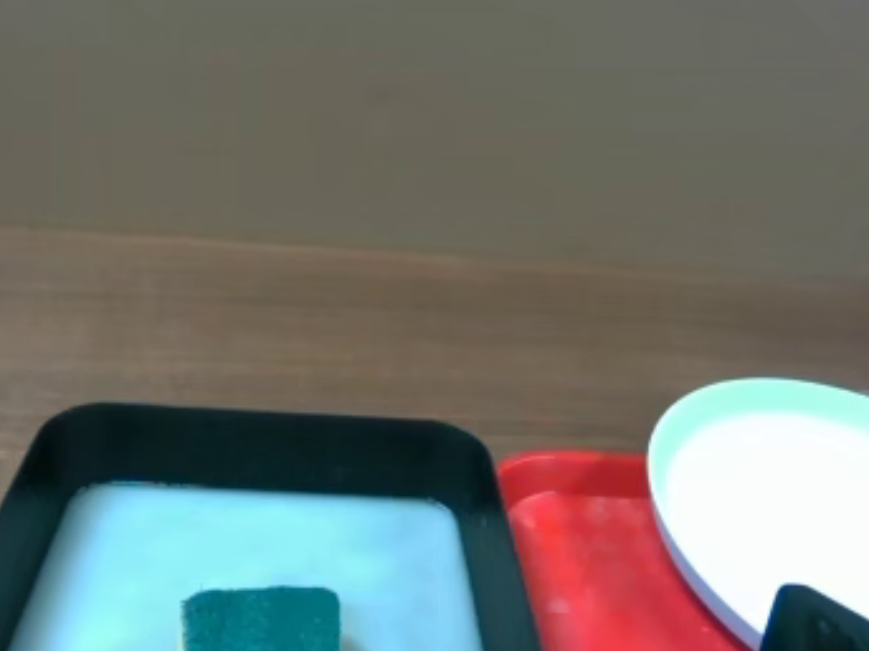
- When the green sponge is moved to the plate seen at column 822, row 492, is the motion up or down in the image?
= up
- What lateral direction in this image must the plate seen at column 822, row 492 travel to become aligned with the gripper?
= left
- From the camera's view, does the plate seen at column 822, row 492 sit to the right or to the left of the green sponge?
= right
